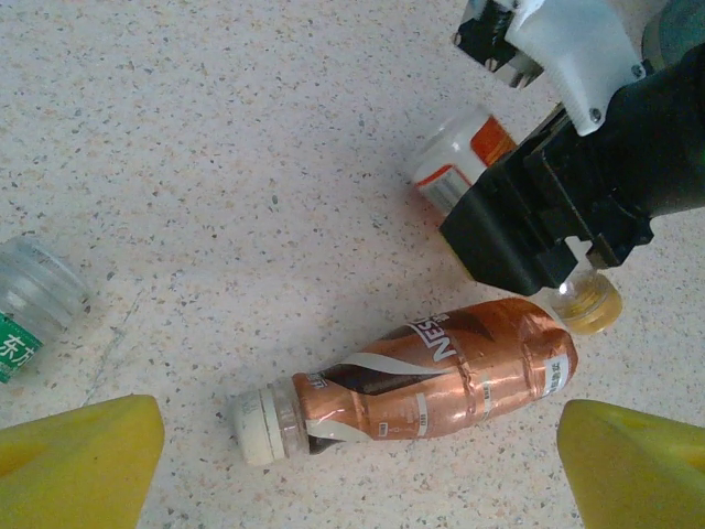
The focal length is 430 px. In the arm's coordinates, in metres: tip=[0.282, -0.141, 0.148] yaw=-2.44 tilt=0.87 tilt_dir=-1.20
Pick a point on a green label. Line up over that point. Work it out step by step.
Green label: at (13, 344)
Where the gripper would land: (272, 417)
Gap right in the image ≈ -0.100 m
Gap up in the image ≈ 0.026 m
Image right, in the arm's axes = (cos(yaw), sin(yaw)) = (cos(-2.44), sin(-2.44)) = (-0.764, -0.645)
Image up, in the arm's axes = (-sin(yaw), cos(yaw)) = (0.645, -0.764)
Move = gap right × image right + gap up × image up = -0.100 × (-0.764, -0.645) + 0.026 × (0.645, -0.764) = (0.093, 0.045) m
Target = tip + move = (0.282, -0.141) + (0.093, 0.045) = (0.375, -0.096) m
Distance to move = √(0.093² + 0.045²) = 0.103 m
Lined up already (within 0.02 m)? 0.103 ≥ 0.02, so no
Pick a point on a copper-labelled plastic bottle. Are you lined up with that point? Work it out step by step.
Copper-labelled plastic bottle: at (441, 376)
Where the gripper would land: (272, 417)
Gap right in the image ≈ 0.072 m
Gap up in the image ≈ 0.018 m
Image right, in the arm's axes = (cos(yaw), sin(yaw)) = (cos(-2.44), sin(-2.44)) = (-0.764, -0.645)
Image up, in the arm's axes = (-sin(yaw), cos(yaw)) = (0.645, -0.764)
Move = gap right × image right + gap up × image up = 0.072 × (-0.764, -0.645) + 0.018 × (0.645, -0.764) = (-0.043, -0.060) m
Target = tip + move = (0.282, -0.141) + (-0.043, -0.060) = (0.239, -0.201) m
Distance to move = √((-0.043)² + (-0.060)²) = 0.074 m
Lined up (within 0.02 m)? 0.074 ≥ 0.02, so no
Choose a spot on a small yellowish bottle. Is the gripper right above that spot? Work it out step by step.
Small yellowish bottle: at (589, 303)
Where the gripper would land: (272, 417)
Gap right in the image ≈ 0.190 m
Gap up in the image ≈ 0.066 m
Image right, in the arm's axes = (cos(yaw), sin(yaw)) = (cos(-2.44), sin(-2.44)) = (-0.764, -0.645)
Image up, in the arm's axes = (-sin(yaw), cos(yaw)) = (0.645, -0.764)
Move = gap right × image right + gap up × image up = 0.190 × (-0.764, -0.645) + 0.066 × (0.645, -0.764) = (-0.103, -0.173) m
Target = tip + move = (0.282, -0.141) + (-0.103, -0.173) = (0.179, -0.314) m
Distance to move = √((-0.103)² + (-0.173)²) = 0.201 m
Lined up (within 0.02 m)? 0.201 ≥ 0.02, so no
